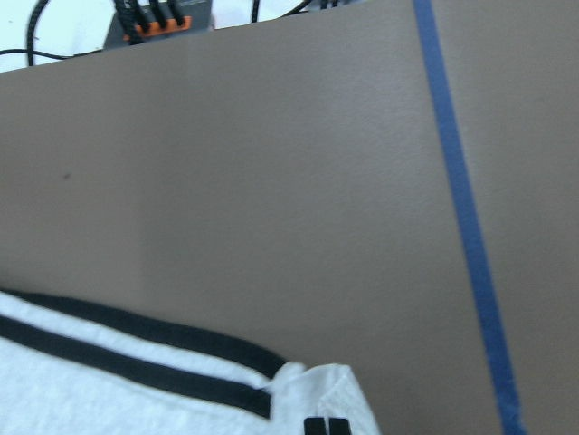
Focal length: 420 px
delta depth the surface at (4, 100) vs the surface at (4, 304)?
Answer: About 4.4cm.
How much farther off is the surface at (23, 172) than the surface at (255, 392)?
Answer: About 6.7cm further away.
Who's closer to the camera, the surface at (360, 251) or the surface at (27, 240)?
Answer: The surface at (360, 251) is nearer the lens.
